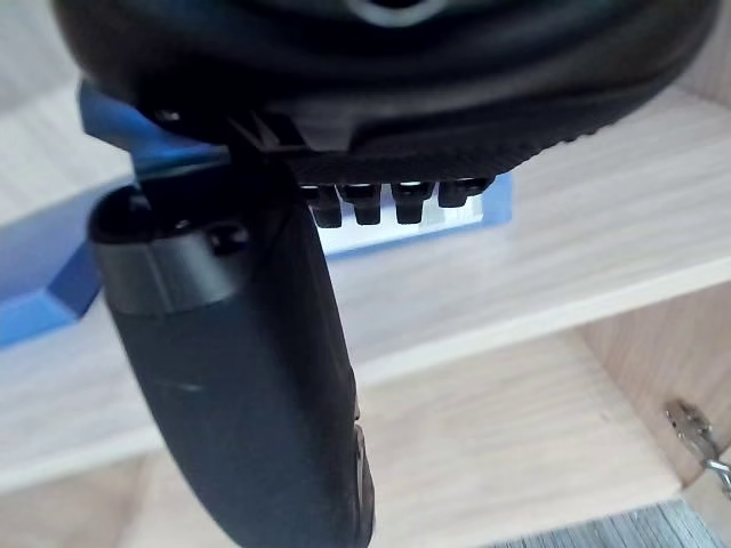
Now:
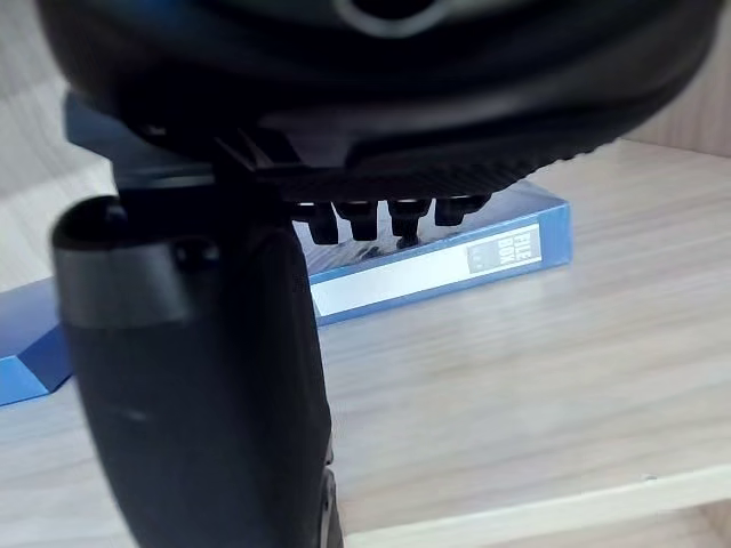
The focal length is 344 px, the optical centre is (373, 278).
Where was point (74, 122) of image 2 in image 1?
on the gripper
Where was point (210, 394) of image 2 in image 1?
on the gripper
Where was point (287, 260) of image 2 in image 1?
on the gripper
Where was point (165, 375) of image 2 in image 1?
on the gripper
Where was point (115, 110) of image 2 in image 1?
on the gripper
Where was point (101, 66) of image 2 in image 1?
on the gripper
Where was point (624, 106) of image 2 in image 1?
on the gripper
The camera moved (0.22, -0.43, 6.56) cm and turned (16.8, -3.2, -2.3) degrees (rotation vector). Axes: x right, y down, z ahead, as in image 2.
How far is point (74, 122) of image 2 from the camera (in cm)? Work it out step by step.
Same point in image 1: it moves with the camera, so can't triangulate
Estimated depth ≈ 5.0 cm
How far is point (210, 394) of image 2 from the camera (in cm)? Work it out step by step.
Same point in image 1: it moves with the camera, so can't triangulate
Estimated depth ≈ 5.0 cm
